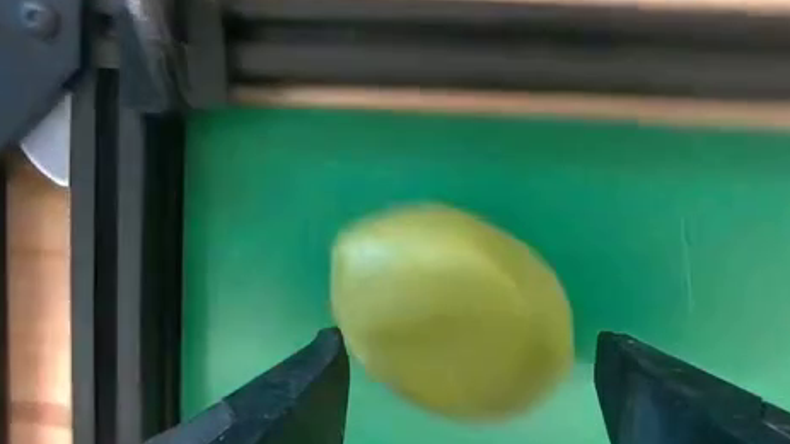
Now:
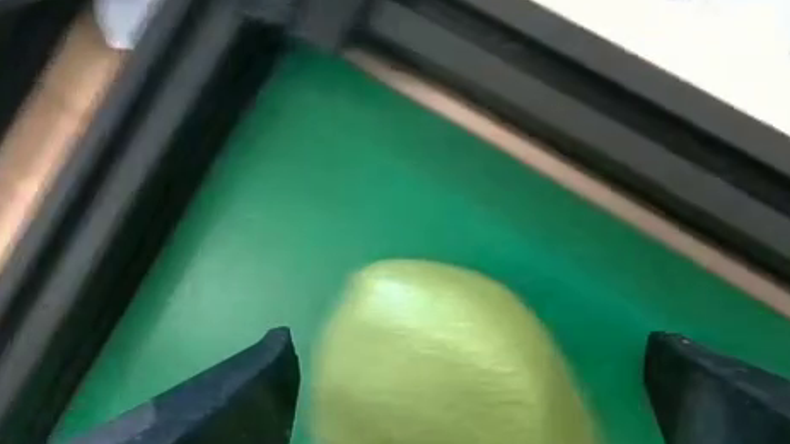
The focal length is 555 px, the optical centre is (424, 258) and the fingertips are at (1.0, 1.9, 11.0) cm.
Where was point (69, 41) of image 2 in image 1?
[12, 202]
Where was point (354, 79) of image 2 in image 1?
[253, 112]
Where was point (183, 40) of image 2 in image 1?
[108, 152]
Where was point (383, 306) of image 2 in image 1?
[365, 260]
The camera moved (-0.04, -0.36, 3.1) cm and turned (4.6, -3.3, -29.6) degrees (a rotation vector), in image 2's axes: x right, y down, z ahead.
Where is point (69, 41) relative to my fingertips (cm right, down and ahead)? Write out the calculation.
Match in image 1: (12, 202)
Lens distortion: small
Without the rotation = (12, 202) rotated by (-4.6, 3.3, 29.6) degrees = (130, 69)
Shift in x = 130 - 69 = 61 px
Pixels from centre = 130 - 424 = -294 px
Depth = (focal length × move right - pixels from centre × move ahead) / shift = (555 × (-0.04) - (-294) × 3.1) / 61 = (-22.2 - (-911.4)) / 61 = 889.2 / 61 = 14.6 cm
Right of the camera ≈ -9.5 cm
Down from the camera ≈ -5.8 cm
Offset = (right, down, depth) - fingertips = (-9.5, -5.8, 14.6) - (1.0, 1.9, 11.0) = (-10.5, -7.7, 3.6) cm
Between the fingers? no
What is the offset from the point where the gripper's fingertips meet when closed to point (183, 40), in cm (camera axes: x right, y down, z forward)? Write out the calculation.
Match in image 1: (108, 152)
Lens distortion: small
Without the rotation = (108, 152) rotated by (-4.6, 3.3, 29.6) degrees = (231, 71)
Shift in x = 231 - 183 = 48 px
Pixels from centre = 231 - 424 = -193 px
Depth = (focal length × move right - pixels from centre × move ahead) / shift = (555 × (-0.04) - (-193) × 3.1) / 48 = (-22.2 - (-598.3)) / 48 = 576.1 / 48 = 12.0 cm
Right of the camera = (x - centre x) × depth / focal length = (183 - 424) × 12.0 / 555 = -5.2 cm
Down from the camera = (y - centre y) × depth / focal length = (40 - 258) × 12.0 / 555 = -4.7 cm
Offset = (right, down, depth) - fingertips = (-5.2, -4.7, 12.0) - (1.0, 1.9, 11.0) = (-6.2, -6.6, 1.0) cm
Between the fingers? no
